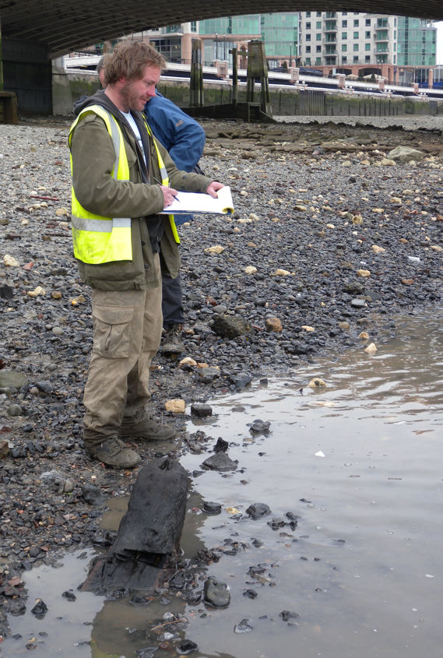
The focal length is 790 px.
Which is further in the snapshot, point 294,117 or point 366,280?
point 294,117

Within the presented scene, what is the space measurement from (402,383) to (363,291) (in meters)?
2.45

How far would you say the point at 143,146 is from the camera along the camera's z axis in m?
3.74

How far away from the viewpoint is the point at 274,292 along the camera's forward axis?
7184mm

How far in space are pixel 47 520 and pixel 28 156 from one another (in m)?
11.3

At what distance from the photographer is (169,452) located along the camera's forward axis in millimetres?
4141

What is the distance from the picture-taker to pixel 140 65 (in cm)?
340

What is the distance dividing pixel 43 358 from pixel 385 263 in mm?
4437

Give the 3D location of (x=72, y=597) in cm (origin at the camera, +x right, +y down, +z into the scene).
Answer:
(-53, 95, 279)

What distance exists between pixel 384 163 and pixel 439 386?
1102cm

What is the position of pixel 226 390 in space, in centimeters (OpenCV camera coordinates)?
(3, 40, 516)

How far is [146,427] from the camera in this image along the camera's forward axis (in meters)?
4.23

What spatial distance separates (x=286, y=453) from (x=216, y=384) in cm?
126

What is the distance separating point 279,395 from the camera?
5.00m

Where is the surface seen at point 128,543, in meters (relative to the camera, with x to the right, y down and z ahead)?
(-0.34, 0.79, 2.89)

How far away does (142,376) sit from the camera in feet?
13.3

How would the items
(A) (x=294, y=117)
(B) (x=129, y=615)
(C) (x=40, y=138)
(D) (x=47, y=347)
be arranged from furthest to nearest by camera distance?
(A) (x=294, y=117) > (C) (x=40, y=138) > (D) (x=47, y=347) > (B) (x=129, y=615)

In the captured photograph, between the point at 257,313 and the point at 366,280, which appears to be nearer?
the point at 257,313

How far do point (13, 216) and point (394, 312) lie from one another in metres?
4.37

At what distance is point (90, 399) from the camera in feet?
12.6

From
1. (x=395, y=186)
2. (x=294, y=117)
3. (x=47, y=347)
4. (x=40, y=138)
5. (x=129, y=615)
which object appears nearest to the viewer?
(x=129, y=615)

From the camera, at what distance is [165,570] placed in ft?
9.62

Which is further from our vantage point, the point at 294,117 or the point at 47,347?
the point at 294,117
